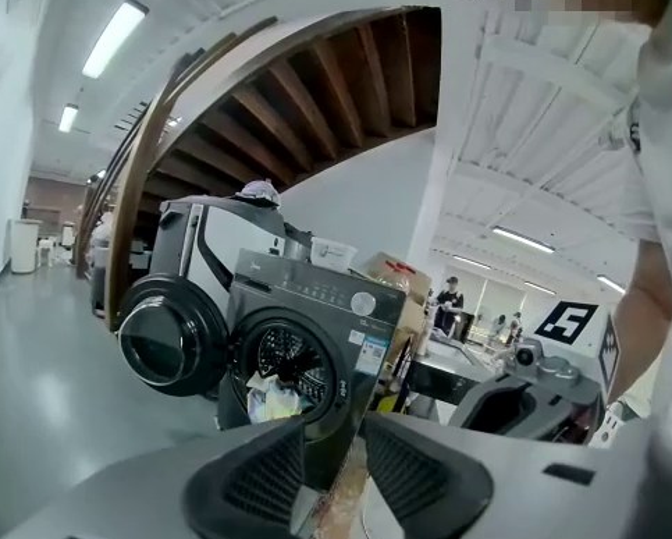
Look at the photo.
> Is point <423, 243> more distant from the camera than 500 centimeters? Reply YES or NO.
NO.
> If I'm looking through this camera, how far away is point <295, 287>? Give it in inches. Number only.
24.6
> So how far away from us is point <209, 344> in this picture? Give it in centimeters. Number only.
63.6
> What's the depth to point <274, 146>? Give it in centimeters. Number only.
173.6
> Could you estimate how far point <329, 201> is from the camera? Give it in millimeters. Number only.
2180
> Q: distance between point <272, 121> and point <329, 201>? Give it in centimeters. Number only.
94.4
